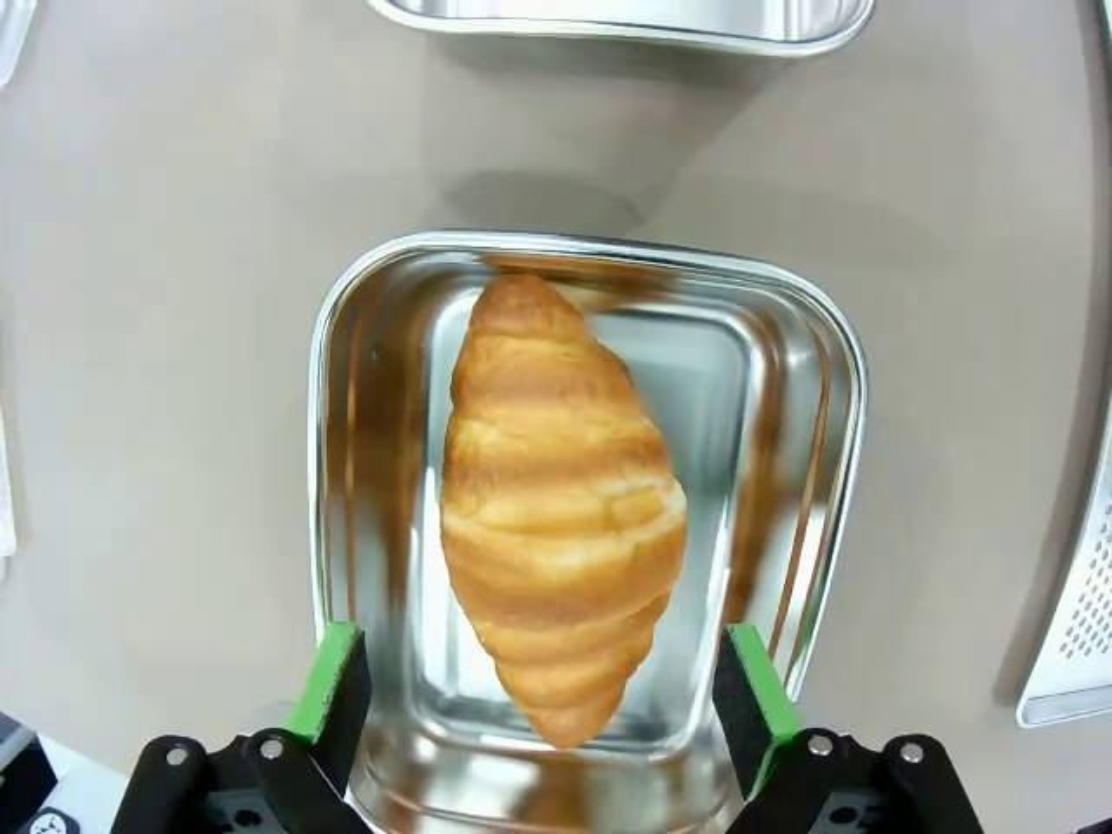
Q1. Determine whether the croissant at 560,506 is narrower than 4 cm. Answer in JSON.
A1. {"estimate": false}

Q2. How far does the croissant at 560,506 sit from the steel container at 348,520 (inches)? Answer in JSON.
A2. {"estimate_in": 2.3}

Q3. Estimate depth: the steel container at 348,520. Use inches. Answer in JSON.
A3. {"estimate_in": 6.4}

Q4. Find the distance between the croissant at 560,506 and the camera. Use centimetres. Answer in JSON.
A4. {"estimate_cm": 15.6}

